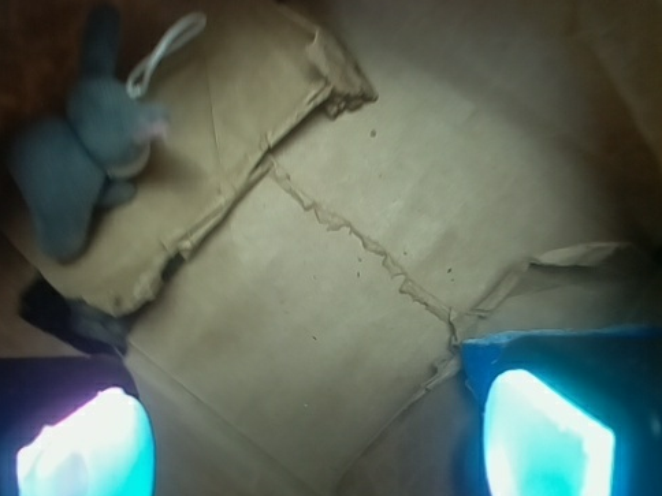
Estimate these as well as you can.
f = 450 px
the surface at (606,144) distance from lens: 17.6 cm
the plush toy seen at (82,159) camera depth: 15.2 cm
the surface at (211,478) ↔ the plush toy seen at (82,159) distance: 13.5 cm
